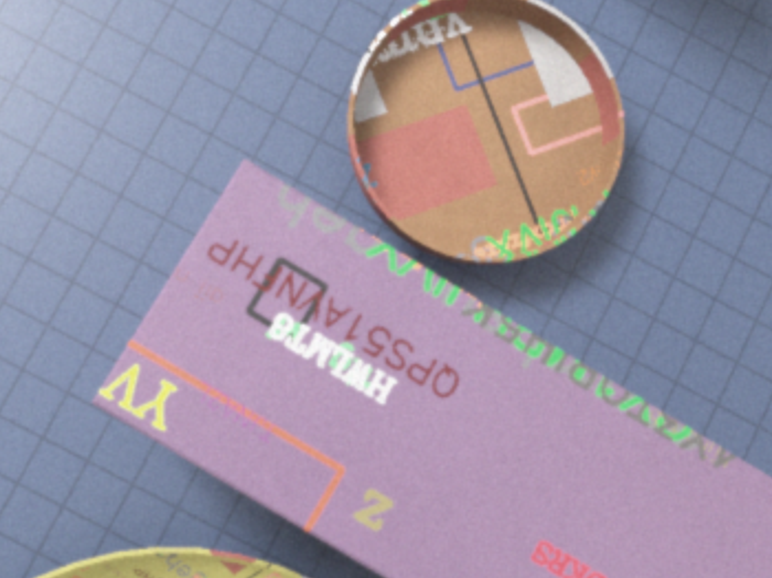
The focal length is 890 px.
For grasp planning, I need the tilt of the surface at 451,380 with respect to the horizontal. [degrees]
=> 0
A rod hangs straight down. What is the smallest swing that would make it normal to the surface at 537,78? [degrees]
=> 0
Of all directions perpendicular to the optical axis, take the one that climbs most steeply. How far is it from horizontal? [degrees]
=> 11
